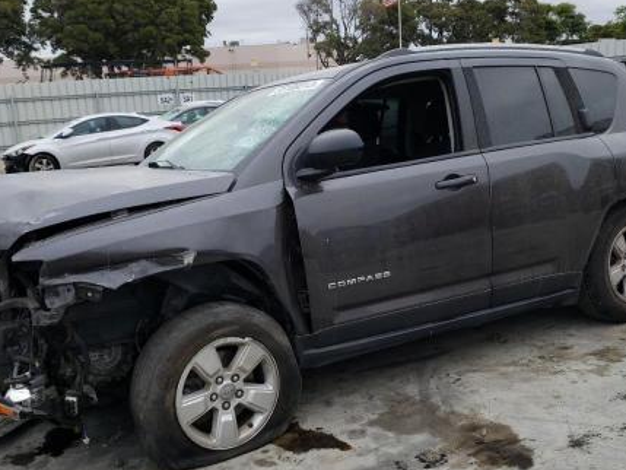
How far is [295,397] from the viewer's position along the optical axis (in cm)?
347

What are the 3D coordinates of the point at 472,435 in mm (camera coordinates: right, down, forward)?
(748, 944, 3445)

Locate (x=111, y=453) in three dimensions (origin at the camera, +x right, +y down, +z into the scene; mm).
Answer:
(-971, 1053, 3551)

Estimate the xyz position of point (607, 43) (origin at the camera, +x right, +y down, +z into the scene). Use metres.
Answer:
(8.87, -5.77, 22.23)

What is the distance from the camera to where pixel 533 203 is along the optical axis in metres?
4.13

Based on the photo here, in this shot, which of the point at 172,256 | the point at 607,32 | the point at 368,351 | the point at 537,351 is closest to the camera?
the point at 172,256

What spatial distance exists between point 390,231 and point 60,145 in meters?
15.1

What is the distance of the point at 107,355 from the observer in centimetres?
327

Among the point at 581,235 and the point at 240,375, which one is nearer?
the point at 240,375

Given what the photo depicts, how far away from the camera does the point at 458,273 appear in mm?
3910

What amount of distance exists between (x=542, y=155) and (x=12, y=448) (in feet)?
10.7

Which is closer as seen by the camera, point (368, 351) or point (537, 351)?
point (368, 351)

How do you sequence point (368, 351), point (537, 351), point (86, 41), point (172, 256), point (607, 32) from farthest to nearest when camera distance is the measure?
1. point (607, 32)
2. point (86, 41)
3. point (537, 351)
4. point (368, 351)
5. point (172, 256)

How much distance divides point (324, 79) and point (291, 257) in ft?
3.43

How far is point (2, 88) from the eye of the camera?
82.8ft

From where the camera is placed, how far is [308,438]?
354cm

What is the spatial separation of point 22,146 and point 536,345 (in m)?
15.5

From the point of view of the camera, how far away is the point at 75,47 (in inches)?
1920

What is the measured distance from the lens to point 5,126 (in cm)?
2542

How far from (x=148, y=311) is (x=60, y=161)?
14900mm

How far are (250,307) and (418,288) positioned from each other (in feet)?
3.00

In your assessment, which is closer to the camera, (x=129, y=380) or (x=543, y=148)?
(x=129, y=380)

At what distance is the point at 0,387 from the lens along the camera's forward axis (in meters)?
3.25
